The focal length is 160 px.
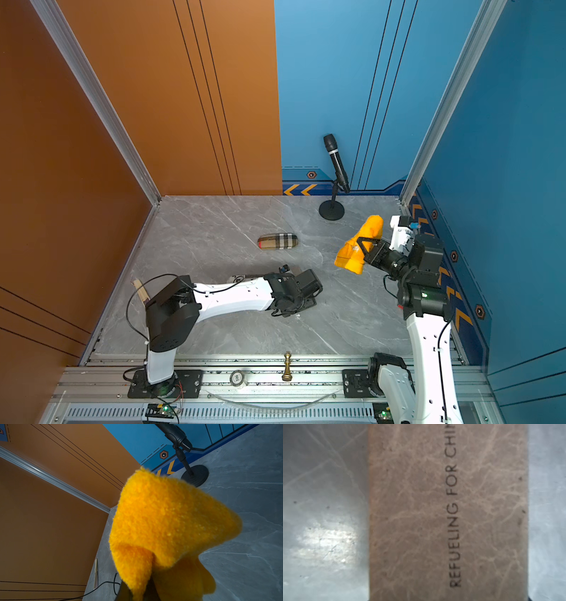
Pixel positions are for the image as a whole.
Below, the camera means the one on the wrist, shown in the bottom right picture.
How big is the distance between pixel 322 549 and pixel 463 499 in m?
0.097

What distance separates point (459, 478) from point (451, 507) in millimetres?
12

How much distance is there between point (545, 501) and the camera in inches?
5.48

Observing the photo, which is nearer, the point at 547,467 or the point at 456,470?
the point at 456,470

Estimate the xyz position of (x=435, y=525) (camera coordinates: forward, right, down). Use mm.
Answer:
(67, 5, 5)

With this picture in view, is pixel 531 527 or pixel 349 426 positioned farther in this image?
pixel 531 527

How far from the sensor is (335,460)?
0.333 feet

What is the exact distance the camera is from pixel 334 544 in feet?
0.377

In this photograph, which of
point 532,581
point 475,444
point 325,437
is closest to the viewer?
point 475,444

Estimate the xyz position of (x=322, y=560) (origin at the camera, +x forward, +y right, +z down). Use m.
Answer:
(0.116, -0.063, 0.028)

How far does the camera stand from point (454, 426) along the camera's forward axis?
60mm

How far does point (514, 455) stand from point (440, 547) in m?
0.048

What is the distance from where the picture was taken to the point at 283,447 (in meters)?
0.096

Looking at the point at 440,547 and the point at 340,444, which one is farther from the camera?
the point at 340,444

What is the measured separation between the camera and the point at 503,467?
5.9 centimetres

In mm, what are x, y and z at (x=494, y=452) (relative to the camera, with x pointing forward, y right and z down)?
(59, 29, -23)

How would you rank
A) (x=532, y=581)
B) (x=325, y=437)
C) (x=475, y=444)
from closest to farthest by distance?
(x=475, y=444) < (x=325, y=437) < (x=532, y=581)

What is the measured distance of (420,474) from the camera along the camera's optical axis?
0.065m

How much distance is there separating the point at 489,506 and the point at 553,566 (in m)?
0.171

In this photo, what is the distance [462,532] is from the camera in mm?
66

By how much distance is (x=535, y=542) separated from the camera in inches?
5.89

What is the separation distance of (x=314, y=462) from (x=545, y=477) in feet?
0.593

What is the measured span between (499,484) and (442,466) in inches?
0.98
